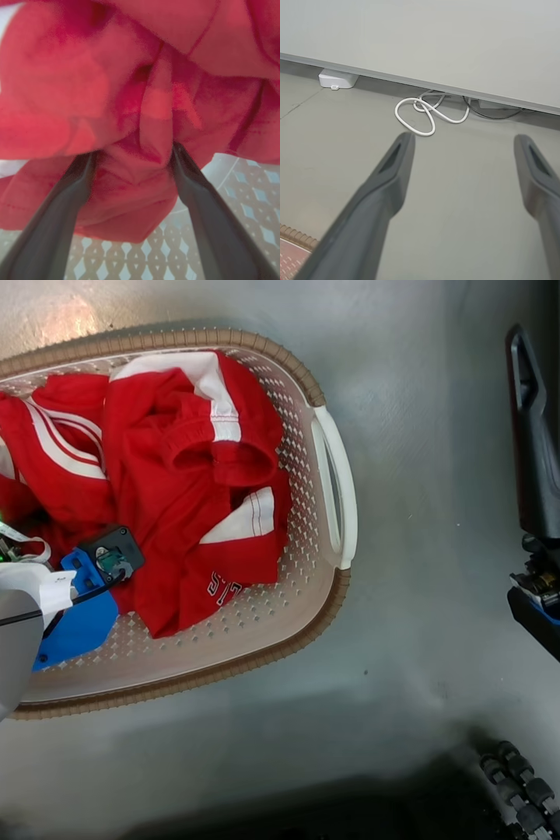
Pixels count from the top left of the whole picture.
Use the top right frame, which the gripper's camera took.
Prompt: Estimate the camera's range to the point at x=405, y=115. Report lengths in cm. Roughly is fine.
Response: about 66 centimetres

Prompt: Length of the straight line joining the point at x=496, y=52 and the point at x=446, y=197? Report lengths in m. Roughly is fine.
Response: about 0.32 metres

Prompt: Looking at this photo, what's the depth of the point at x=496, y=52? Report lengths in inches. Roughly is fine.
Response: about 20 inches

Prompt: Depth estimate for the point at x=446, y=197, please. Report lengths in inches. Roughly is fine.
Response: about 19 inches

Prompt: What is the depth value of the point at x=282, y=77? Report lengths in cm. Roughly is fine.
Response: about 81 centimetres

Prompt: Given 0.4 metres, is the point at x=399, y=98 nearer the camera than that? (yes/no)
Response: no

